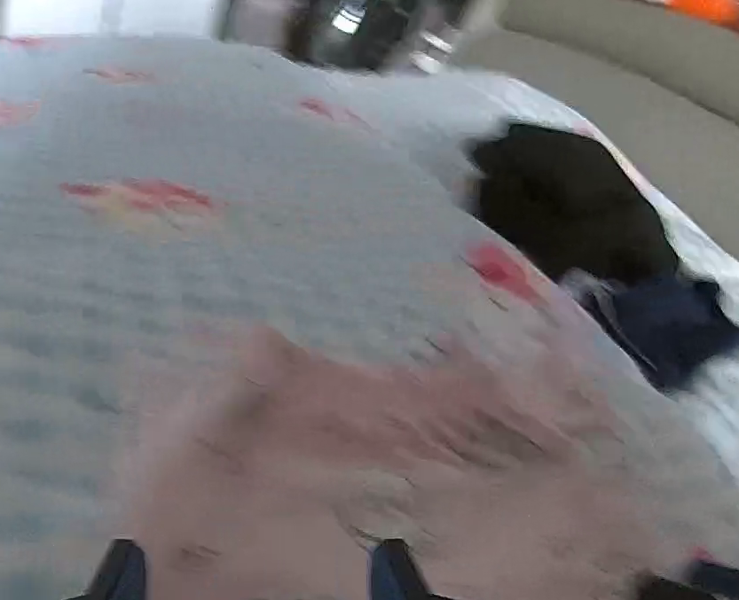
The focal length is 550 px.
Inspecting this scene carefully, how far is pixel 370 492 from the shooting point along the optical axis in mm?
192

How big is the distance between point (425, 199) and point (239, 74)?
22.14 inches

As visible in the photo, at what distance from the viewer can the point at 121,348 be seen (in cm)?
23.6

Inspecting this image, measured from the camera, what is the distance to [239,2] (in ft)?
5.941

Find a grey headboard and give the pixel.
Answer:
(711,116)

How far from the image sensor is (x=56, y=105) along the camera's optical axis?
23.55 inches

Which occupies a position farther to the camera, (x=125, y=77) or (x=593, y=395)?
(x=125, y=77)

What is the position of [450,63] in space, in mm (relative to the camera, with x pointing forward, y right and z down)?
(1498, 261, -698)

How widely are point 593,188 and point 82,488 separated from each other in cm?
61.3

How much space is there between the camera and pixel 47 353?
0.700 ft

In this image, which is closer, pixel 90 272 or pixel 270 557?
pixel 270 557

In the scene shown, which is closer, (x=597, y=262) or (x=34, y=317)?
(x=34, y=317)

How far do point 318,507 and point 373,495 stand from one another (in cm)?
2.6

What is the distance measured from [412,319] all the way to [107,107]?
1.729ft

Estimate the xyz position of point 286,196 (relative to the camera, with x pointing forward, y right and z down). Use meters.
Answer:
(0.498, -0.074, -0.097)

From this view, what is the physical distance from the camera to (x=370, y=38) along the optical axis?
6.915ft

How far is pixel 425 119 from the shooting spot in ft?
3.108

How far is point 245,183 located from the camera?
1.633 feet
